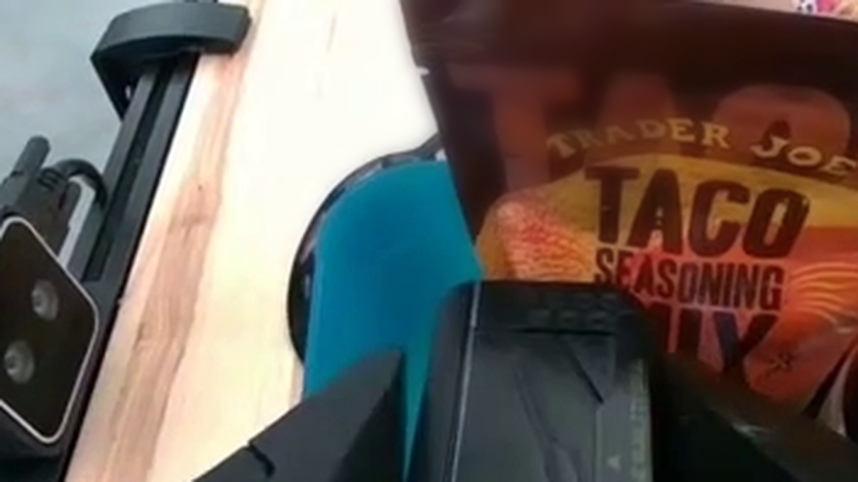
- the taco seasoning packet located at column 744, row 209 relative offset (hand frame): 3.1 centimeters to the right; 2.0 centimeters up; 1.4 centimeters forward
